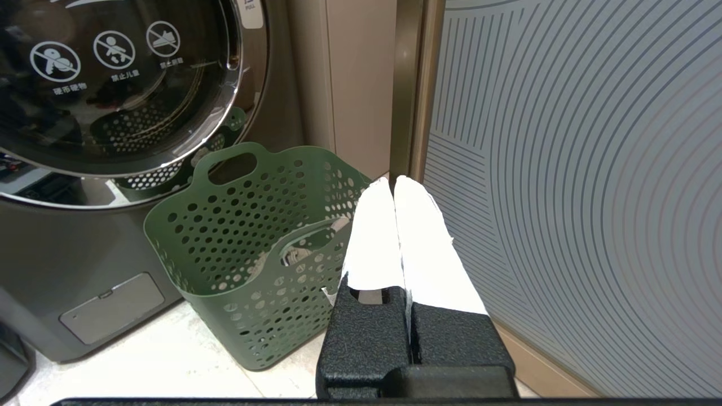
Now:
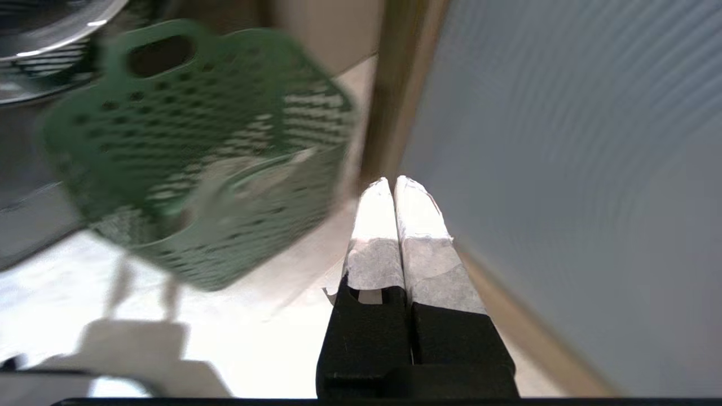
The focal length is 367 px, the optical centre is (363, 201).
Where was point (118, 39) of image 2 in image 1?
[203, 158]
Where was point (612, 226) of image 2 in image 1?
[603, 253]
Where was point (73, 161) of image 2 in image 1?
[162, 248]
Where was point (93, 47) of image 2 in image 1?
[186, 166]
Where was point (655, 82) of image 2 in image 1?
[586, 129]
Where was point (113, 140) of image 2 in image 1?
[190, 235]
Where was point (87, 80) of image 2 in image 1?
[179, 189]
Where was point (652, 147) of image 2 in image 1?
[604, 177]
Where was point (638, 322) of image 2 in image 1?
[665, 350]
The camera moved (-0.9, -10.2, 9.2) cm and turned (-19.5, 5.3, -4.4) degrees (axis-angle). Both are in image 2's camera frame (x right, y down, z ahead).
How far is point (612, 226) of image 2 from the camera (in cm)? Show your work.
Match in image 1: (603, 253)
Lens distortion: small
With the camera's turn undone = (603, 253) rotated by (19.5, -5.3, 4.4) degrees = (558, 144)
Shift in y = 144 − 226 = -82 px
Pixels from centre = 144 − 201 = -57 px
Depth = (focal length × move down − pixels from centre × move ahead) ÷ shift = (367 × (-10.2) − (-57) × 9.2) ÷ (-82) = (-3743.4 − (-524.4)) ÷ (-82) = -3219 ÷ (-82) = 39.3 cm
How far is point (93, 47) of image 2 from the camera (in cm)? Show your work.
Match in image 1: (186, 166)
Lens distortion: small
With the camera's turn undone = (186, 166) rotated by (19.5, -5.3, 4.4) degrees = (128, 6)
Shift in y = 6 − 47 = -41 px
Pixels from centre = 6 − 201 = -195 px
Depth = (focal length × move down − pixels from centre × move ahead) ÷ shift = (367 × (-10.2) − (-195) × 9.2) ÷ (-41) = (-3743.4 − (-1794)) ÷ (-41) = -1949.4 ÷ (-41) = 47.5 cm
